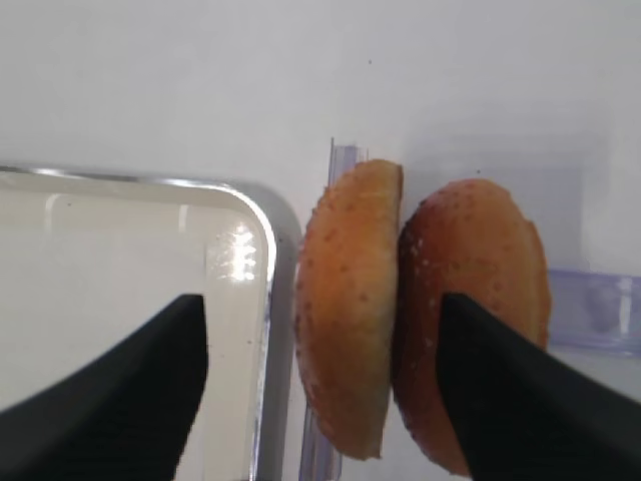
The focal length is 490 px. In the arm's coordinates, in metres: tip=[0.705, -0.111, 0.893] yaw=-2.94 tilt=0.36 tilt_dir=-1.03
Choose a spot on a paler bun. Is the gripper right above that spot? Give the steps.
Paler bun: at (346, 280)
Going straight down, the gripper lands at: (321, 325)
Gap right in the image: about 0.007 m
Gap up in the image: about 0.012 m
Image right, in the arm's axes = (cos(yaw), sin(yaw)) = (cos(-2.94), sin(-2.94)) = (-0.980, -0.200)
Image up, in the arm's axes = (-sin(yaw), cos(yaw)) = (0.200, -0.980)
Move = gap right * image right + gap up * image up = 0.007 * (-0.980, -0.200) + 0.012 * (0.200, -0.980) = (-0.004, -0.013) m
Target = tip + move = (0.705, -0.111) + (-0.004, -0.013) = (0.701, -0.124) m
Distance to move = sqrt((-0.004)^2 + (-0.013)^2) = 0.014 m
Lined up (within 0.02 m)? 0.014 < 0.02, so yes
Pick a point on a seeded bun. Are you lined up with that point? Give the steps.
Seeded bun: at (468, 243)
Going straight down, the gripper lands at: (321, 325)
Gap right in the image: about 0.039 m
Gap up in the image: about 0.020 m
Image right, in the arm's axes = (cos(yaw), sin(yaw)) = (cos(-2.94), sin(-2.94)) = (-0.980, -0.200)
Image up, in the arm's axes = (-sin(yaw), cos(yaw)) = (0.200, -0.980)
Move = gap right * image right + gap up * image up = 0.039 * (-0.980, -0.200) + 0.020 * (0.200, -0.980) = (-0.034, -0.027) m
Target = tip + move = (0.705, -0.111) + (-0.034, -0.027) = (0.671, -0.138) m
Distance to move = sqrt((-0.034)^2 + (-0.027)^2) = 0.043 m
Lined up (within 0.02 m)? 0.043 >= 0.02, so no
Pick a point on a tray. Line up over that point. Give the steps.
Tray: at (101, 250)
Going straight down, the gripper lands at: (321, 325)
Gap right in the image: about -0.117 m
Gap up in the image: about 0.009 m
Image right, in the arm's axes = (cos(yaw), sin(yaw)) = (cos(-2.94), sin(-2.94)) = (-0.980, -0.200)
Image up, in the arm's axes = (-sin(yaw), cos(yaw)) = (0.200, -0.980)
Move = gap right * image right + gap up * image up = -0.117 * (-0.980, -0.200) + 0.009 * (0.200, -0.980) = (0.116, 0.015) m
Target = tip + move = (0.705, -0.111) + (0.116, 0.015) = (0.821, -0.096) m
Distance to move = sqrt(0.116^2 + 0.015^2) = 0.117 m
Lined up to begin with (within 0.02 m)? 0.117 >= 0.02, so no
